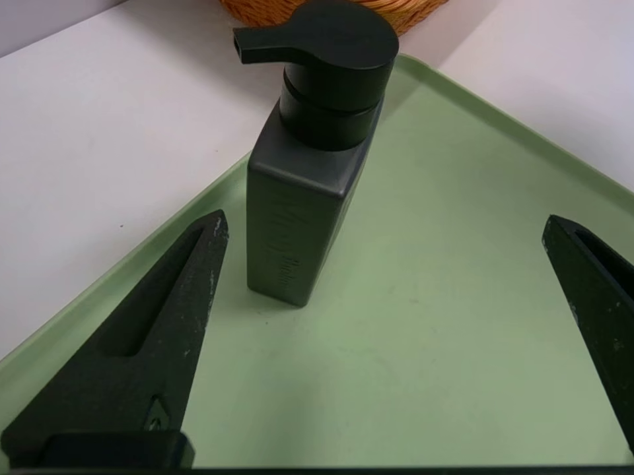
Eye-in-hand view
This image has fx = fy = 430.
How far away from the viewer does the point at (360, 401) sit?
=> Around 8.0 in.
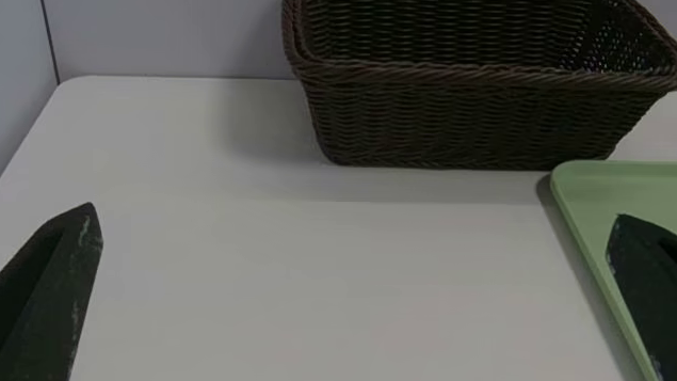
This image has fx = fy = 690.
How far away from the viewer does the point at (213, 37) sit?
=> Around 26.2 in.
